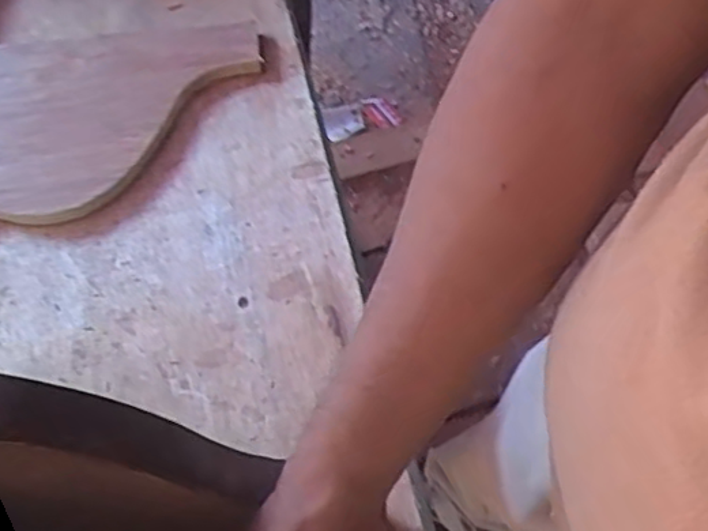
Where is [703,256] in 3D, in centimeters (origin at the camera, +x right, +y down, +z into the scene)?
(9.0, -0.2, 20.5)

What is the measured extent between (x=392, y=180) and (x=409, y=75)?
0.27m

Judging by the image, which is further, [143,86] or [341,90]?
[341,90]

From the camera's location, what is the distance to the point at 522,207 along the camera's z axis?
1.022 ft

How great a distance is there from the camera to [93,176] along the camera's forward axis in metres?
0.58

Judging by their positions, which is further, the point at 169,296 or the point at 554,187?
the point at 169,296

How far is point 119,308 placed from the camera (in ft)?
1.81

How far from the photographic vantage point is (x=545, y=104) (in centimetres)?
29.5

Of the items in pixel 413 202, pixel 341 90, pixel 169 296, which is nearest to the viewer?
pixel 413 202

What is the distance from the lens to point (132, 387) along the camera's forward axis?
52.1 cm

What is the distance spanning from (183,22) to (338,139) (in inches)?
32.02

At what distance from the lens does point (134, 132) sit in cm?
59.9

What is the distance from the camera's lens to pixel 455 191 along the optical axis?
31.4 cm

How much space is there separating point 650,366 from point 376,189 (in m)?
1.21

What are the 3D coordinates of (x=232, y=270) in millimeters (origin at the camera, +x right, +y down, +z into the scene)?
(-86, 3, 563)

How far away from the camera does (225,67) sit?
638 mm

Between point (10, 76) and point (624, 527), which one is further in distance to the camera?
point (10, 76)

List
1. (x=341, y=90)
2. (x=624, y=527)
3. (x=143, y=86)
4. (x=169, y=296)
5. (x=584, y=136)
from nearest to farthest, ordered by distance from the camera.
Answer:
(x=624, y=527), (x=584, y=136), (x=169, y=296), (x=143, y=86), (x=341, y=90)

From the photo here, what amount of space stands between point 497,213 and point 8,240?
0.41 m

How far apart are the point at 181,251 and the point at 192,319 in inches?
2.15

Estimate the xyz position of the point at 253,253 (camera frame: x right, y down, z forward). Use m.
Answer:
(-0.072, -0.008, 0.574)

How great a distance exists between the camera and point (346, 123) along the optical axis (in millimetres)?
1493

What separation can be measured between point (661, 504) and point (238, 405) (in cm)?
34.5
